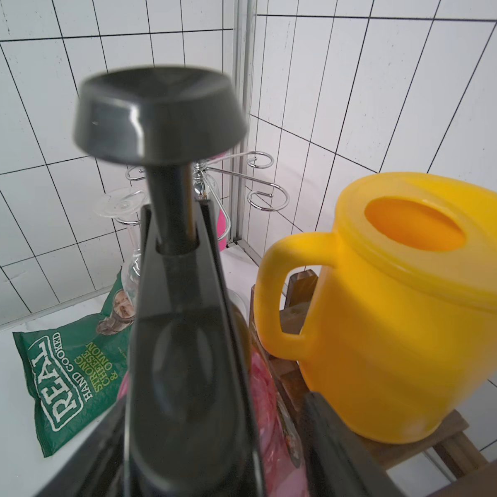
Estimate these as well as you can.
### If the camera panned right, would the green crisp bag at (x=74, y=358)'s distance from the centre of the view grow?
yes

### Someone sees this photo reflected in a mirror. Which half, left or right, should they look at to find the part of the green crisp bag at (x=74, y=358)?
right

